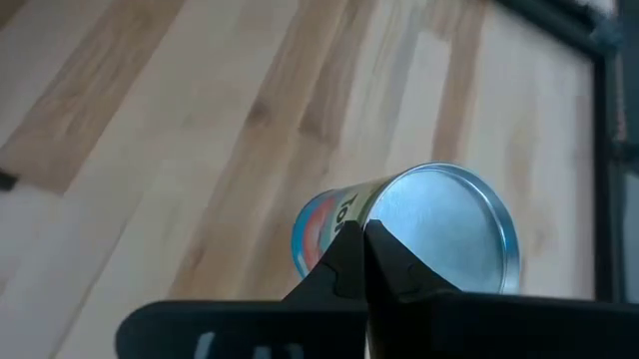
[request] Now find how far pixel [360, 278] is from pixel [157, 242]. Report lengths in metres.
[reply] About 0.20 m.
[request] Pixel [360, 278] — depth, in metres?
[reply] About 0.07 m.
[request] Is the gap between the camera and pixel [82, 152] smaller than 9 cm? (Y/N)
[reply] N.
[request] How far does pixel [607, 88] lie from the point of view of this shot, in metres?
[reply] About 0.43 m.
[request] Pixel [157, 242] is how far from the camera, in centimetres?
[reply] About 23 cm.
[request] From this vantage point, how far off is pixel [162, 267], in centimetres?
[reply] About 22 cm.
